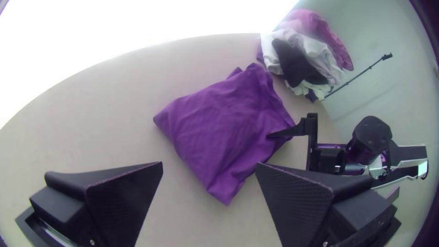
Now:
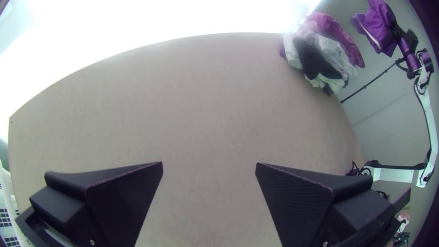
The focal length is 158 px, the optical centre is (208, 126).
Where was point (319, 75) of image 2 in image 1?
[303, 81]
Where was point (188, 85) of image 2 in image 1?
[143, 113]
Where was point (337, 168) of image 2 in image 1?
hidden
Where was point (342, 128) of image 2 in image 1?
[327, 136]
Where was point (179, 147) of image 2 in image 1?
hidden
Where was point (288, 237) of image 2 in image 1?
on the gripper
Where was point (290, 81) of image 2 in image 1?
hidden
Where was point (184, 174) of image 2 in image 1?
[147, 222]
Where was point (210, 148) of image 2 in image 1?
[173, 192]
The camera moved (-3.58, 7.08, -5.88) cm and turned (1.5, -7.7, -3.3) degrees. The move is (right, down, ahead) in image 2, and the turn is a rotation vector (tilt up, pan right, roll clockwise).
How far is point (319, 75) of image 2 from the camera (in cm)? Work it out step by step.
In image 1: (303, 81)
Lens distortion: too large to triangulate
Depth by eye: about 45.9 cm
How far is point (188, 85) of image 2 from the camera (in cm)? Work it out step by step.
In image 1: (143, 113)
Lens distortion: small
Corrected for the turn = (143, 113) rotated by (-1.5, 7.7, 3.3) degrees = (167, 115)
Parallax in y = 115 - 85 = 30 px
Pixels from centre = 115 - 126 = -11 px
Depth = (focal length * move down - pixels from centre * move ahead) / parallax = (158 * 7.08 - (-11) * (-5.88)) / 30 = (1118.64 - 64.68) / 30 = 1053.96 / 30 = 35.1 cm
